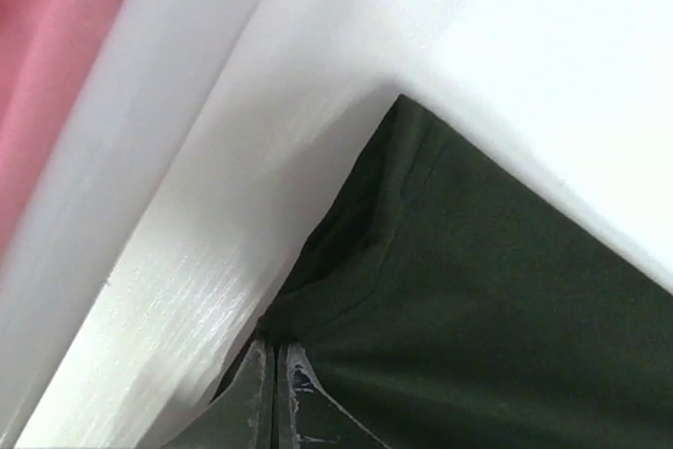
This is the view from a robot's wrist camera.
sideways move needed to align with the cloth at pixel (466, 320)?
Best guess: 2.4 inches right.
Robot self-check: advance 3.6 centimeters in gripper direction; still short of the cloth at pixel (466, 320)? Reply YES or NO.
NO.
